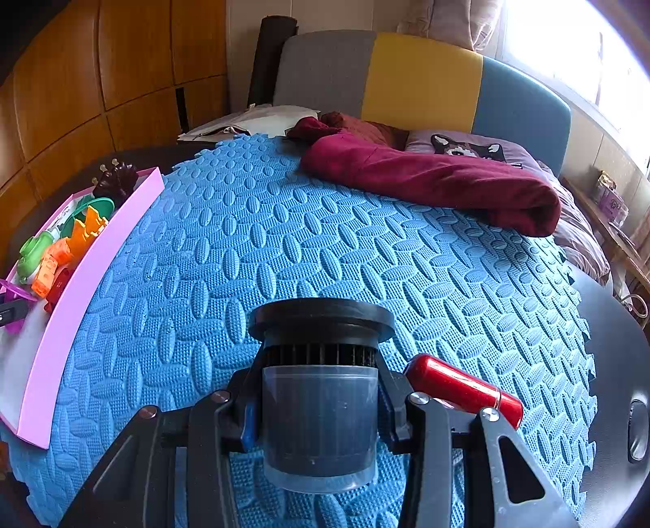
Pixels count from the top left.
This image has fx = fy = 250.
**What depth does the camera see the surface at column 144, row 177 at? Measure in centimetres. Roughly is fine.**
22 centimetres, roughly.

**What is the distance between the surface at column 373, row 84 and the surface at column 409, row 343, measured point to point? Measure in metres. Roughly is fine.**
Somewhere around 0.86 metres.

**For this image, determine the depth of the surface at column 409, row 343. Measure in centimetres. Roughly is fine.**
The camera is 13 centimetres from the surface at column 409, row 343.

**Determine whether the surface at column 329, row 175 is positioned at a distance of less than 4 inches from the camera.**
nope

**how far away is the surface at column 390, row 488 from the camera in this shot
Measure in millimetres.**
It's about 83 millimetres away.

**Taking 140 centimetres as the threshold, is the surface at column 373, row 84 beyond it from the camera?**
nope

